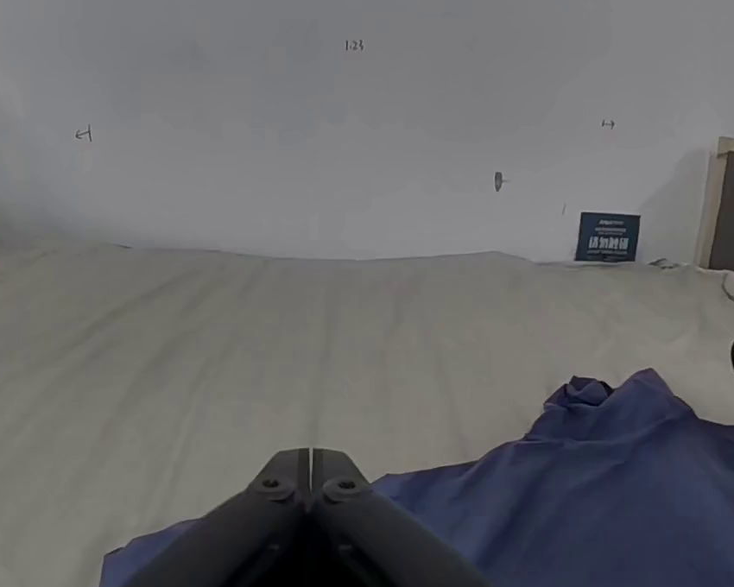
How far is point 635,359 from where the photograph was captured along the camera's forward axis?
0.636 meters

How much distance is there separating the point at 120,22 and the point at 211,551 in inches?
46.31

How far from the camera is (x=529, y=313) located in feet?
2.569

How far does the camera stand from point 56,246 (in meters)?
0.948

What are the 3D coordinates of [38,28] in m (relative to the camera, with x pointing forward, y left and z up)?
(0.878, 0.785, 0.633)

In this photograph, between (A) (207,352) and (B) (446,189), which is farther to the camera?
(B) (446,189)

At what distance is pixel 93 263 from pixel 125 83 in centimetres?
43.1

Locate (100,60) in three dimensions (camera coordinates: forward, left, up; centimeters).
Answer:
(92.3, 60.7, 53.0)

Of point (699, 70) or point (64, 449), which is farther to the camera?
point (699, 70)

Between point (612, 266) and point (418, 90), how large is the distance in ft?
1.943

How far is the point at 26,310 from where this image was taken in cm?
63.8

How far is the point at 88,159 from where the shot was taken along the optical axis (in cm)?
100.5

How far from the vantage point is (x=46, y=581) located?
25.9 cm

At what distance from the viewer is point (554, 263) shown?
1043mm

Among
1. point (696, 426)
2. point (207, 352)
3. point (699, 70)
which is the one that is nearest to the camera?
point (696, 426)

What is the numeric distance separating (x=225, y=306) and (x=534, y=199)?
0.735m

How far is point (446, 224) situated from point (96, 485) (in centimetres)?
90.0

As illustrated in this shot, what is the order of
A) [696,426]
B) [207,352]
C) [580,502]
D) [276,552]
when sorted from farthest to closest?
[207,352]
[696,426]
[580,502]
[276,552]

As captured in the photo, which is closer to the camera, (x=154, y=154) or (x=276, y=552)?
(x=276, y=552)

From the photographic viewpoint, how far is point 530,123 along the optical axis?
3.344ft

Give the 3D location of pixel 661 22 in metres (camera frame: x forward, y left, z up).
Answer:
(0.933, -0.735, 0.622)

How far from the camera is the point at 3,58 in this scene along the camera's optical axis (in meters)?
0.895

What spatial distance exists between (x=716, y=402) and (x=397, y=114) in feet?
2.656
